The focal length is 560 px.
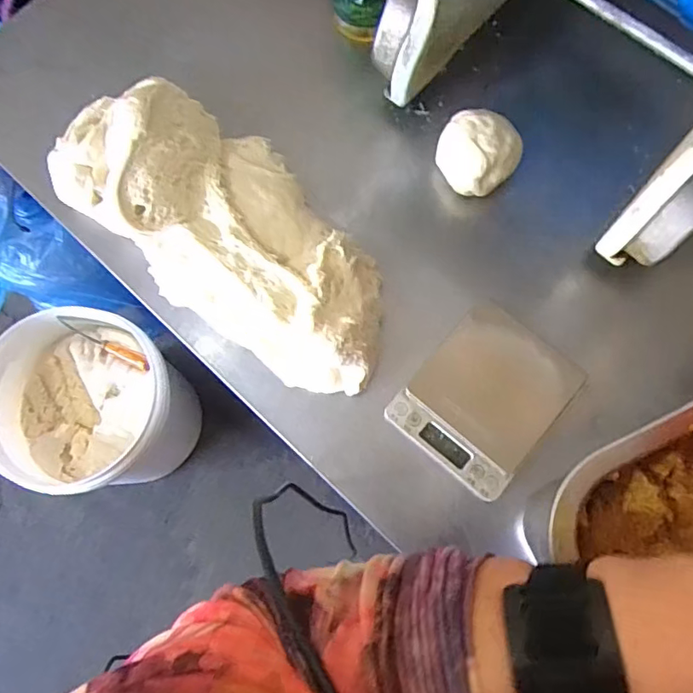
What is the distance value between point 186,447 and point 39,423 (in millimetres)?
301

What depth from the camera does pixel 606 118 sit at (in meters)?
0.50

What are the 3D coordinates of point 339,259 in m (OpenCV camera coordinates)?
(-0.005, -0.067, 0.438)

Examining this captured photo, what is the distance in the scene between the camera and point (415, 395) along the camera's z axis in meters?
0.43

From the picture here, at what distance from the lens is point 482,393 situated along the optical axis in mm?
434

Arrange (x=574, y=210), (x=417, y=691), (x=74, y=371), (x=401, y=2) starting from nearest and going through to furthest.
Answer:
(x=417, y=691)
(x=401, y=2)
(x=574, y=210)
(x=74, y=371)

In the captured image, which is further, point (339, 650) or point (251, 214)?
point (251, 214)

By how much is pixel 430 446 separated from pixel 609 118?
13.05 inches

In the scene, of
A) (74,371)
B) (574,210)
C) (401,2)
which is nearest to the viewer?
(401,2)

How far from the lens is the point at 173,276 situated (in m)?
0.47

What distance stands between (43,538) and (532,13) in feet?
4.24

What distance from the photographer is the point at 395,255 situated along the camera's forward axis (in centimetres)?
47.5

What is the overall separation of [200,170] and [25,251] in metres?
0.64

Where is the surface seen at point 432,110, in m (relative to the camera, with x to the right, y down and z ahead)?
(0.077, -0.212, 0.508)

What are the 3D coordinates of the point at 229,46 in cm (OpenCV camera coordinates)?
(-11.7, -30.0, 56.5)

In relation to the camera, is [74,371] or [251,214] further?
[74,371]

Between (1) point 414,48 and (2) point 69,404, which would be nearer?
(1) point 414,48

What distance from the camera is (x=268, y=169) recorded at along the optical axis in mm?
471

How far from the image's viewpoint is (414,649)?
199mm

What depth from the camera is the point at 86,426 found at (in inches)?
40.48

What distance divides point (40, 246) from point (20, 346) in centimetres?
18.3

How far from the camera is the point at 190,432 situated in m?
1.22

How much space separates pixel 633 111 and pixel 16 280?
0.94 metres
